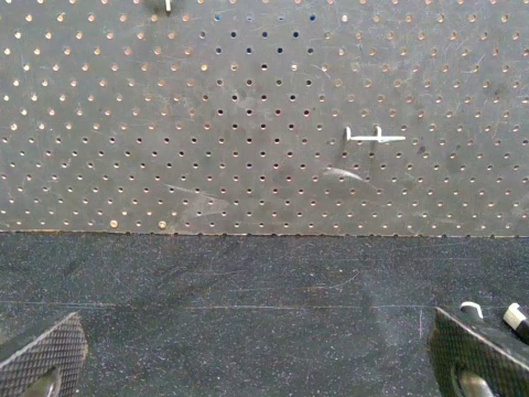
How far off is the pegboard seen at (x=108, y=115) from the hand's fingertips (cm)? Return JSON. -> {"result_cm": 28.6}
